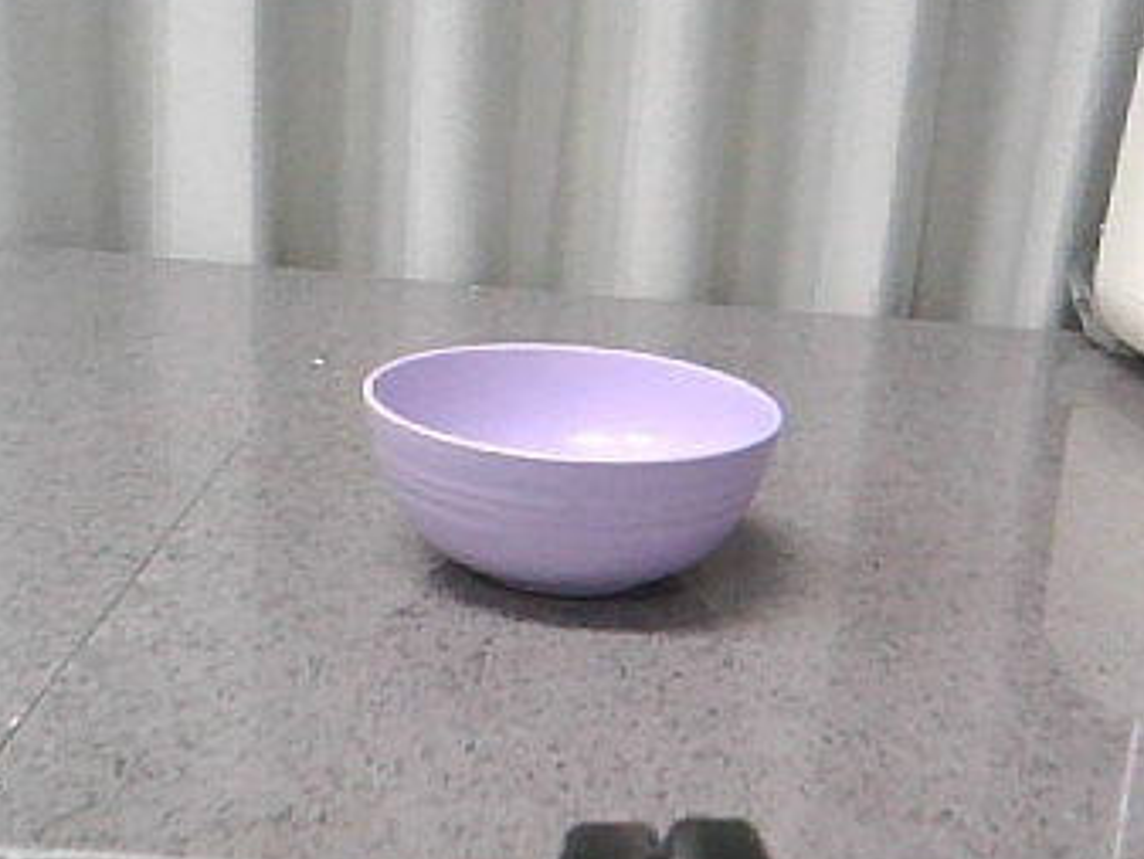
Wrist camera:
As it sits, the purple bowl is 0.059 m tall.
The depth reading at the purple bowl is 0.476 m.
